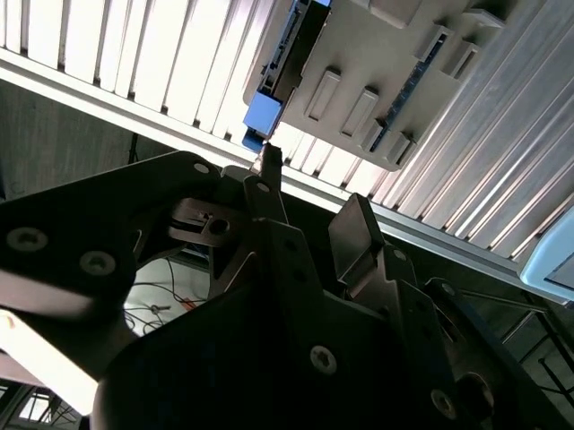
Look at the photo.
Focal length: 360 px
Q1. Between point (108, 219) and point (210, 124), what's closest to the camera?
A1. Point (108, 219).

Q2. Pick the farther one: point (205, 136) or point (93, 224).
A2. Point (205, 136).

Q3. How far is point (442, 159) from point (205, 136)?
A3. 29.3 cm.

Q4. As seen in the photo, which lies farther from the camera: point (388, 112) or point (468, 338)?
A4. Point (388, 112).

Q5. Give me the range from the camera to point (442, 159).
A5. 43.7 cm.

